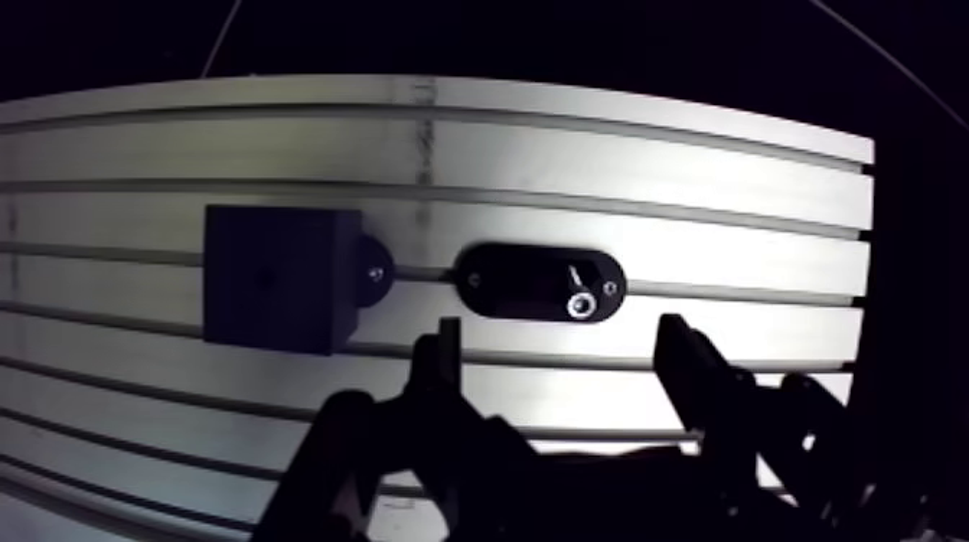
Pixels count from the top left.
Euclidean distance the small shiny bolt located at column 580, row 304 to the black oval holder located at column 541, row 283 (mm) = 35
depth to the dark blue block (mm) = 273
the black oval holder - width (mm) = 45
physical length of the black oval holder (mm) = 107
viewer distance to the black oval holder (mm) = 325
